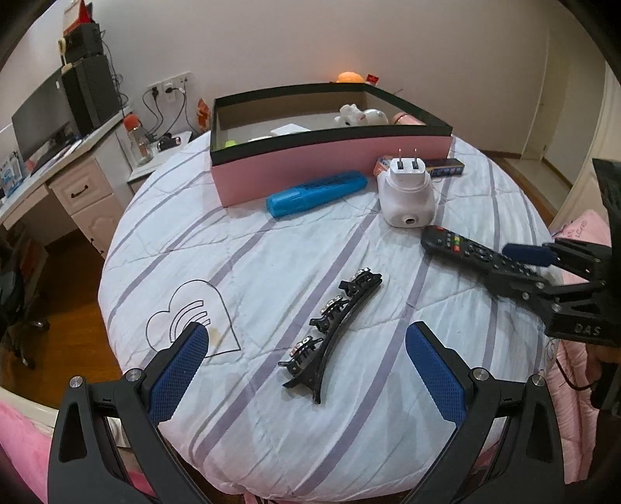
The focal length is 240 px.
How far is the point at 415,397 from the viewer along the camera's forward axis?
0.107 metres

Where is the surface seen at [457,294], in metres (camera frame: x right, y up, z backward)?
(0.112, -0.029, -0.148)

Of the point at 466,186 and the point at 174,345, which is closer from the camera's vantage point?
the point at 174,345

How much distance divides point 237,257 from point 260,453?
0.136m

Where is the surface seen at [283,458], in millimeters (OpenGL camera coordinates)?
(-11, -107, -91)

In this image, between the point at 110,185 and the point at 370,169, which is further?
the point at 110,185

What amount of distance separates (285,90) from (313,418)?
0.437 m

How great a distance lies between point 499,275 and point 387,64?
1.557 meters

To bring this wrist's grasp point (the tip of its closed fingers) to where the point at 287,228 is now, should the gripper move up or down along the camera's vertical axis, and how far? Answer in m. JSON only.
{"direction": "up", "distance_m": 0.056}

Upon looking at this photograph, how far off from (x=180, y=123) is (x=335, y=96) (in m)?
1.096

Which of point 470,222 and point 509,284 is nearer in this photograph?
point 509,284

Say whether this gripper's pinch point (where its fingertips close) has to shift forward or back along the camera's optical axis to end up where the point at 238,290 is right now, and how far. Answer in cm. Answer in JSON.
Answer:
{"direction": "forward", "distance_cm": 2.8}

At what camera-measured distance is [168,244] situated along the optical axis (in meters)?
0.188

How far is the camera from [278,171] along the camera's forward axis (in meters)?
0.209

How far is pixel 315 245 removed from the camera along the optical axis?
0.597 feet

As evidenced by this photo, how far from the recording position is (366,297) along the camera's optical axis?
14.8cm

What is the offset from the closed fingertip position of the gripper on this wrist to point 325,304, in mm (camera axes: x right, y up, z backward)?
(13, 3, -19)

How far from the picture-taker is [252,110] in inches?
13.54

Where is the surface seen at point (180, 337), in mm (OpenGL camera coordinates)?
(-53, -35, -88)

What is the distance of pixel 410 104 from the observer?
0.896 ft

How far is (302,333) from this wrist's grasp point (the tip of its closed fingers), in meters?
0.015

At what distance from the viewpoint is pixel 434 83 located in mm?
1186

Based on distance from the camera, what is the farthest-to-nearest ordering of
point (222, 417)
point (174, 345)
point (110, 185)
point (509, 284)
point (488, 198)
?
1. point (110, 185)
2. point (488, 198)
3. point (509, 284)
4. point (222, 417)
5. point (174, 345)

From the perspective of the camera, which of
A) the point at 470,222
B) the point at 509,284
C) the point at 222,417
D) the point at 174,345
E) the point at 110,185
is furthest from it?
the point at 110,185

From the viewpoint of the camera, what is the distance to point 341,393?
0.114 meters

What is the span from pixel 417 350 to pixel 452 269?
3.94 inches

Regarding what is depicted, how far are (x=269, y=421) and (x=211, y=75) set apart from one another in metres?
1.374
